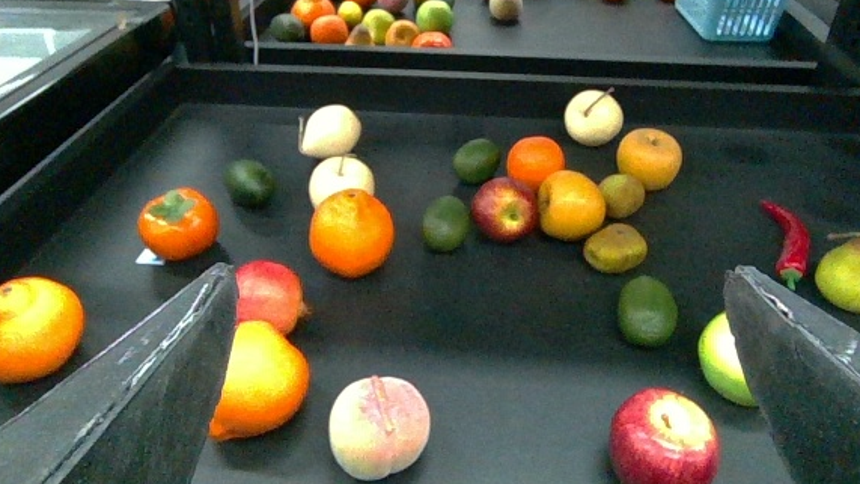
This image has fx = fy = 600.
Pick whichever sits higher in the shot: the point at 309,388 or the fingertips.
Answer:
the fingertips
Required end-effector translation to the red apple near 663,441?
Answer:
0.168 metres right; 0.341 metres down; 0.204 metres forward
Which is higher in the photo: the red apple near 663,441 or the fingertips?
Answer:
the fingertips
